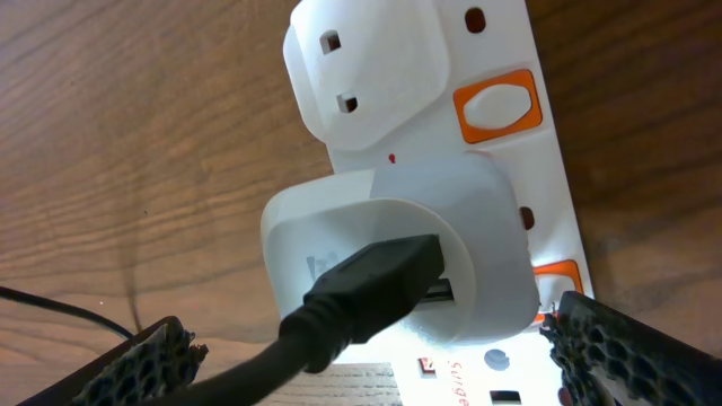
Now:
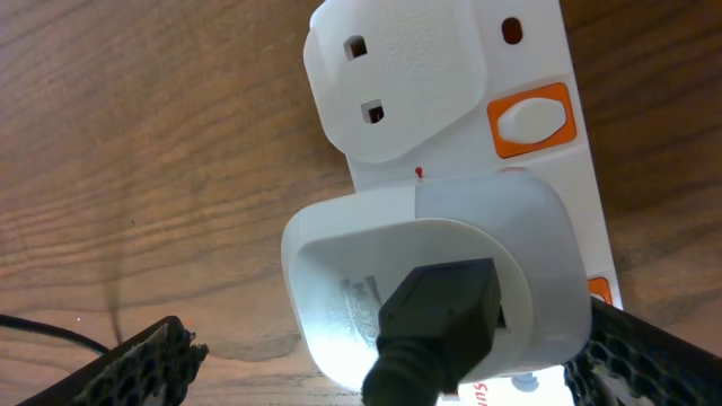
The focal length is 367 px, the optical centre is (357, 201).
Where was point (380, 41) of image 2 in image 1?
[352, 35]
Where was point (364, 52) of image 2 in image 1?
[339, 46]
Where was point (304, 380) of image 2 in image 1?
hidden
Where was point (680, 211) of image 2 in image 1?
[655, 195]
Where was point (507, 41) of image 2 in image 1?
[470, 30]
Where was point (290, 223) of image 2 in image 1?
[267, 206]
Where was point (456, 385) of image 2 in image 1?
[366, 336]
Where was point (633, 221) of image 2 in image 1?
[609, 206]
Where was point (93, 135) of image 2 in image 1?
[109, 132]
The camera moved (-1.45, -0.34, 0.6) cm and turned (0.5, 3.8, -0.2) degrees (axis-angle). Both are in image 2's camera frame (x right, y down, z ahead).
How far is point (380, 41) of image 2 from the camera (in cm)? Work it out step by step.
Same point in image 1: (352, 35)
Lens distortion: small
With the camera's turn undone = (352, 35) rotated by (-0.5, -3.8, 0.2) degrees = (328, 38)
Shift in x = 328 - 380 = -52 px
Pixels from centre = 328 - 357 = -29 px
Depth = (focal length · move right - pixels from centre · move ahead) / shift = (367 · (-1.45) - (-29) · 0.6) / (-52) = (-532.15 - (-17.4)) / (-52) = -514.75 / (-52) = 9.9 cm
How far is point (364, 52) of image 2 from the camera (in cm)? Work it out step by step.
Same point in image 1: (339, 46)
Lens distortion: small
With the camera's turn undone = (339, 46) rotated by (-0.5, -3.8, 0.2) degrees = (315, 49)
Shift in x = 315 - 364 = -49 px
Pixels from centre = 315 - 357 = -42 px
Depth = (focal length · move right - pixels from centre · move ahead) / shift = (367 · (-1.45) - (-42) · 0.6) / (-49) = (-532.15 - (-25.2)) / (-49) = -506.95 / (-49) = 10.3 cm
